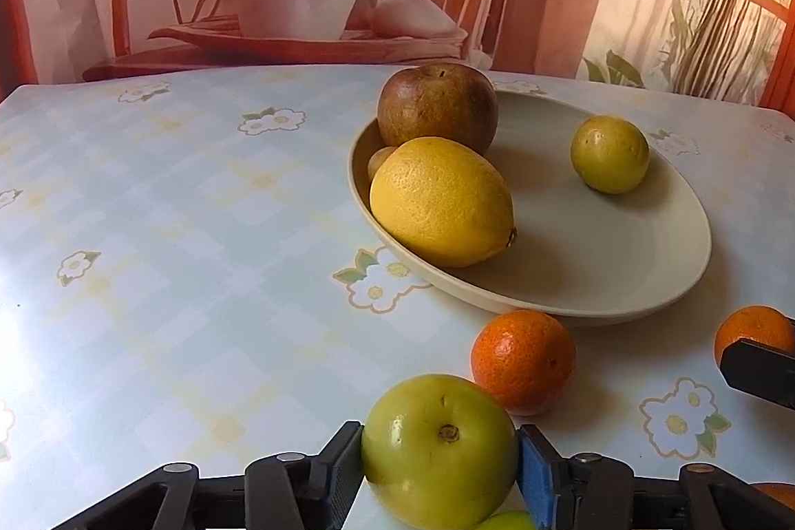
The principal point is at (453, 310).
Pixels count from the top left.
### Assuming the axes x forward, y right, z down, what is the location of the lemon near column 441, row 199 in mm relative to the camera?
(199, 2, -44)

### In the camera's frame, with x forward, y right, z down, what is the (x, y, z) position of the green apple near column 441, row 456 in mm?
(129, 1, 37)

